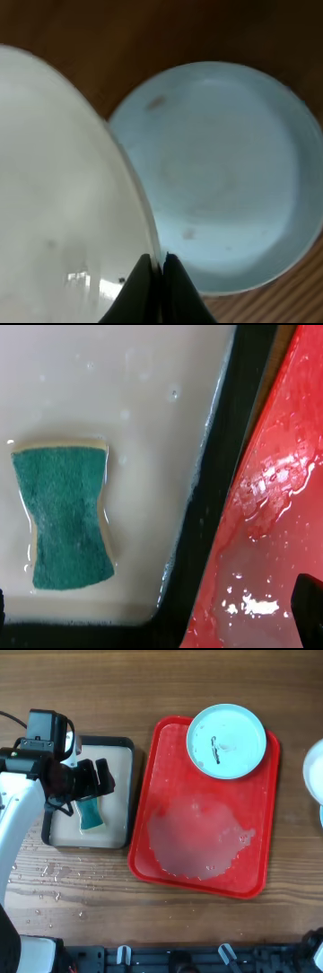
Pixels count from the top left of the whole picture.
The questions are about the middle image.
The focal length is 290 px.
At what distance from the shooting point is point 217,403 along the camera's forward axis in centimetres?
20.8

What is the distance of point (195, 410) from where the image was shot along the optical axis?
0.680ft

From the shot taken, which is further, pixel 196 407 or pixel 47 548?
pixel 196 407

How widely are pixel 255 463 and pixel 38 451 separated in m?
0.160

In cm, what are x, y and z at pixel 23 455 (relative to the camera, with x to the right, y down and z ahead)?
(-7.8, -1.7, 16.1)

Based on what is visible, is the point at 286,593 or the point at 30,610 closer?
the point at 30,610

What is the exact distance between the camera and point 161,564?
226mm

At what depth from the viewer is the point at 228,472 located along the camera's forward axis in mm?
192

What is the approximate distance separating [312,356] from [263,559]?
0.557 ft

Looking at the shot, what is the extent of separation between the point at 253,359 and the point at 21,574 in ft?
0.684

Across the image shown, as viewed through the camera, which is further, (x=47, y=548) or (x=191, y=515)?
(x=191, y=515)

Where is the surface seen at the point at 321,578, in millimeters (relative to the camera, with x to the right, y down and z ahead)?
(155, 89, 287)

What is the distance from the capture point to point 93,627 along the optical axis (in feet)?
0.716

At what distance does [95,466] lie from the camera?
17.1cm

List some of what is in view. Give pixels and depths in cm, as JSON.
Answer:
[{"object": "red tray", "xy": [309, 504], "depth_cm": 26.1}, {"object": "green sponge", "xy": [66, 519], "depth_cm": 17.3}]

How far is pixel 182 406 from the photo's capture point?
20.4 centimetres

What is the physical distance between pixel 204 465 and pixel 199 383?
0.187 feet

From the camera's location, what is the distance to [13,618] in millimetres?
200
